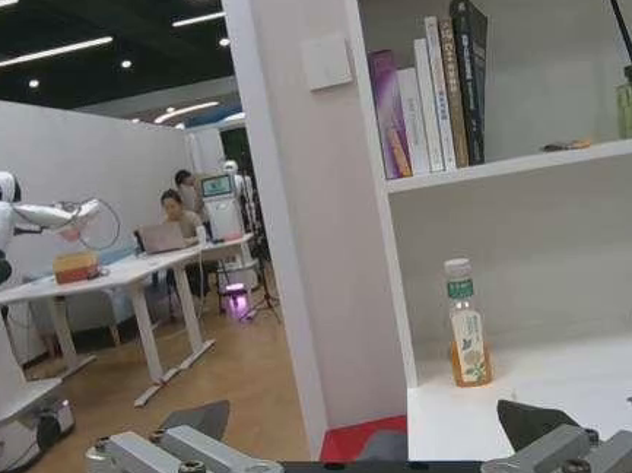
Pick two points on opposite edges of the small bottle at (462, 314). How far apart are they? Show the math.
True size ~ 20.3 cm
Opposite edges: (453, 260), (474, 386)
Apparent size = sqrt((474 - 453)**2 + (386 - 260)**2) = 128 px
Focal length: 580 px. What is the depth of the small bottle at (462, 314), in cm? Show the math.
Distance = focal length * true size / apparent size = 580 * 20.3 / 128 = 92.0 cm
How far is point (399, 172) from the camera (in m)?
0.948
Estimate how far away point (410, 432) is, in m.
0.810
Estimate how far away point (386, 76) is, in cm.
91.7
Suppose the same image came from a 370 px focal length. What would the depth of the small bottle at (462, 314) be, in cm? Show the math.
Distance = focal length * true size / apparent size = 370 * 20.3 / 128 = 58.7 cm
